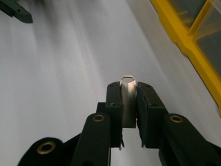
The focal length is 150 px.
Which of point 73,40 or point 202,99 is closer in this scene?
point 202,99

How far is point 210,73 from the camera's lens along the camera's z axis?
0.181 meters

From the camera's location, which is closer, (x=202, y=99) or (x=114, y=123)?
(x=114, y=123)

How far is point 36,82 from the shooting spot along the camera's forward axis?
0.760 ft

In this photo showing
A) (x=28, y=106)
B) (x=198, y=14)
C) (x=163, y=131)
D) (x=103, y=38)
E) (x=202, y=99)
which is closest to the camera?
(x=163, y=131)

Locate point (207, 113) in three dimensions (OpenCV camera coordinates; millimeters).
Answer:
(125, 40, 189)

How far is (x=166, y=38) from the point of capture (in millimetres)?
233

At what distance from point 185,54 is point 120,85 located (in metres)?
0.170

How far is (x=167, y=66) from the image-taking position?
21.7 cm

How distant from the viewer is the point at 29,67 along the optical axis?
9.55 inches

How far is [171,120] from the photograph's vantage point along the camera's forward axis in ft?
0.217

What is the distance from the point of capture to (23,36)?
0.871 ft

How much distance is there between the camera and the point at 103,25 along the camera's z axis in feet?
0.836

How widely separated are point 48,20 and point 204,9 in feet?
0.801

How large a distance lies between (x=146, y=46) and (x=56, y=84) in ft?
0.487

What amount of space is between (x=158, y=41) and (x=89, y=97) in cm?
13.6

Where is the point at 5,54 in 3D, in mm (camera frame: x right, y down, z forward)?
(-177, -49, 256)
